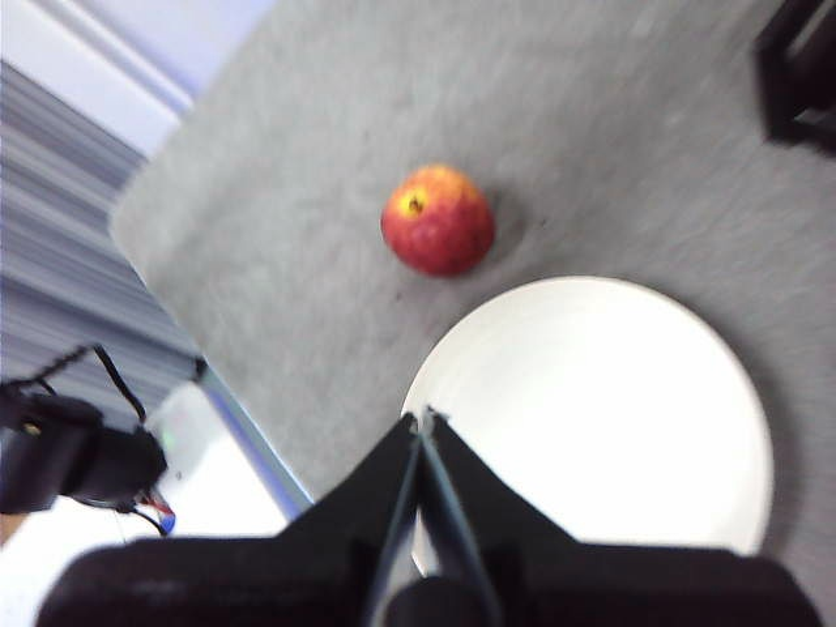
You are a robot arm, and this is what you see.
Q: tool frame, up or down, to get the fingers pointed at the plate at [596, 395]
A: Down.
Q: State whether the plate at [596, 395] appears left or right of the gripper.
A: Right.
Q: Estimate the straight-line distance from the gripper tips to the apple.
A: 25.8 centimetres.
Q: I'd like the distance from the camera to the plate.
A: 34.3 centimetres.
